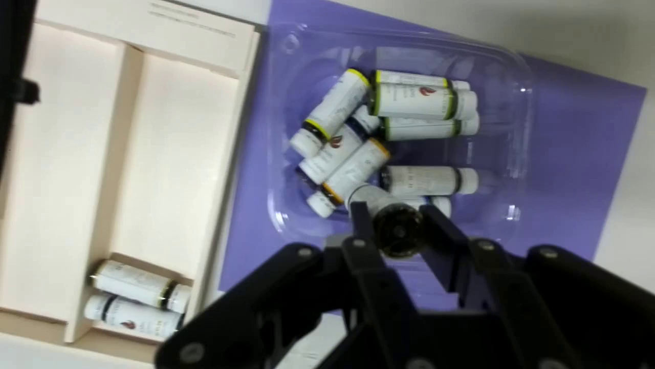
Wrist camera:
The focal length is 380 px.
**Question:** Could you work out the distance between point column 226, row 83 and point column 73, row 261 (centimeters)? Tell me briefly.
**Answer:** Somewhere around 19.8 cm.

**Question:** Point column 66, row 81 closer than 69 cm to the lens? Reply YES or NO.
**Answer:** YES

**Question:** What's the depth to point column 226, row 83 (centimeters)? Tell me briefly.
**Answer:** Roughly 30.5 cm.

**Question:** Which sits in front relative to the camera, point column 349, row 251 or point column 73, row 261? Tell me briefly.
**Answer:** Point column 349, row 251, it seems.

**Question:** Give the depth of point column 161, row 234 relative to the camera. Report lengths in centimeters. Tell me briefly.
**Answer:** Maybe 31.8 cm.

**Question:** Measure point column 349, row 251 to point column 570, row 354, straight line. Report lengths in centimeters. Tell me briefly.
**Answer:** 6.5 cm or so.

